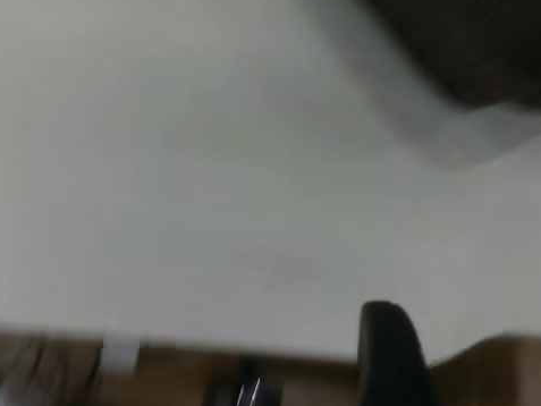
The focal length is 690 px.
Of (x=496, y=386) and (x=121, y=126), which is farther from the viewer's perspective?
(x=496, y=386)

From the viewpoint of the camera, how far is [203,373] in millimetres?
1226

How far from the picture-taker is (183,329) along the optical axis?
0.393 m

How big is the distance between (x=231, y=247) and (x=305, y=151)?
0.077 metres

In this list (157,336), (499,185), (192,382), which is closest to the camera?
(157,336)

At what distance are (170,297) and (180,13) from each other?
18.9 cm

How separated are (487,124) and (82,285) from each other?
0.884 feet

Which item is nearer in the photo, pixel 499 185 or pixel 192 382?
pixel 499 185

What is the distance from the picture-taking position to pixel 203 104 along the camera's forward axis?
43.6 cm

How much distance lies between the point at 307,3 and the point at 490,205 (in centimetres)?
17.8

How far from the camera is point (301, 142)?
0.433 metres

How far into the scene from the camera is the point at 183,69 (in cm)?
44.2

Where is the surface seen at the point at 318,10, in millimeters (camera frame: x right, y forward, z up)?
(32, 465, 129)

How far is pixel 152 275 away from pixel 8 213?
9.2cm

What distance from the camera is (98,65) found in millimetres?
438

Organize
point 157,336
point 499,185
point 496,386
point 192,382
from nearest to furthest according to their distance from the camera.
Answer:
point 157,336, point 499,185, point 192,382, point 496,386

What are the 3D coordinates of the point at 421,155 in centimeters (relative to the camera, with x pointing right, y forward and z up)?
(9.4, 43.7, 3.0)

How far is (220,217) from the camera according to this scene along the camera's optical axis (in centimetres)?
41.4

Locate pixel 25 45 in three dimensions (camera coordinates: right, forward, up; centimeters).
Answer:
(-15.5, 43.8, 10.0)

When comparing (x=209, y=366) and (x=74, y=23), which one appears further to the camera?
(x=209, y=366)

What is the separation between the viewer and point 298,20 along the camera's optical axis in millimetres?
461

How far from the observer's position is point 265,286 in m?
0.404

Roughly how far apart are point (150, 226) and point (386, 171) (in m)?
0.148
